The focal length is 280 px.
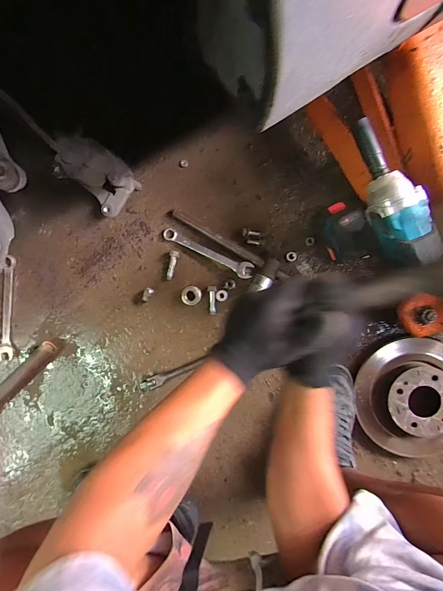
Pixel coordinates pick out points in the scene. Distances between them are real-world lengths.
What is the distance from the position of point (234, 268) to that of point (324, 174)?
0.27 m

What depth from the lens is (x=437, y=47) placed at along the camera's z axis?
14.07 inches

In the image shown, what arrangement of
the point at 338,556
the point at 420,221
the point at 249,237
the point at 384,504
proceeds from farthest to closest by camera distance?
1. the point at 249,237
2. the point at 420,221
3. the point at 384,504
4. the point at 338,556

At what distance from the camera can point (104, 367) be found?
616 mm

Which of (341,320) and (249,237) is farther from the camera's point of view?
(249,237)

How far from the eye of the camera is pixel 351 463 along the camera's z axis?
490 mm

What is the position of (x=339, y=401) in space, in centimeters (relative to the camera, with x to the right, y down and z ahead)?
(22.9, 20.6, 54.8)

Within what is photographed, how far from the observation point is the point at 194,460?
0.28 m

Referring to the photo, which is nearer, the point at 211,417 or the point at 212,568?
the point at 211,417

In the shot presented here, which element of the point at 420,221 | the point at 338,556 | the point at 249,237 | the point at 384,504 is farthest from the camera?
the point at 249,237

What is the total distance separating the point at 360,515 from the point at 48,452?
2.064 ft

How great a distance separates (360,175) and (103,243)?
53.1 centimetres

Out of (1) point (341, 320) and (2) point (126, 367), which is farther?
(2) point (126, 367)

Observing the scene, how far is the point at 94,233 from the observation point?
1.997 feet

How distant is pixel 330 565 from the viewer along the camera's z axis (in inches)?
10.41

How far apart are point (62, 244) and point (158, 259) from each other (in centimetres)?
21.0

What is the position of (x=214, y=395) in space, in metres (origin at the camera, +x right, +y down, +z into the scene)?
(-0.007, 0.105, 0.296)

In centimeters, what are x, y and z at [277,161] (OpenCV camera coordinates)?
(11.7, -28.1, 59.1)

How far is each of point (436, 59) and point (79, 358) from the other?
0.77 metres

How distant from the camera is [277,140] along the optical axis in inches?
23.10

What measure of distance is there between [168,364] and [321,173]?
51.1 cm

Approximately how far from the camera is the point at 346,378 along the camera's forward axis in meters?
0.55

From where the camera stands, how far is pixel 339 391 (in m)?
0.55
